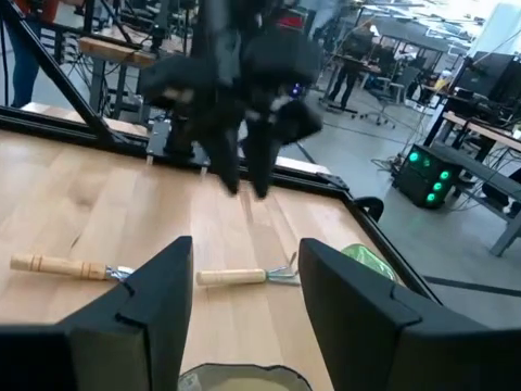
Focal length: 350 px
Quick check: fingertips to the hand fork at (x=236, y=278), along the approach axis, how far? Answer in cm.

26.7 centimetres.

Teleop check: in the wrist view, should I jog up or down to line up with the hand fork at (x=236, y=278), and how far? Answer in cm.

18.6 centimetres down.

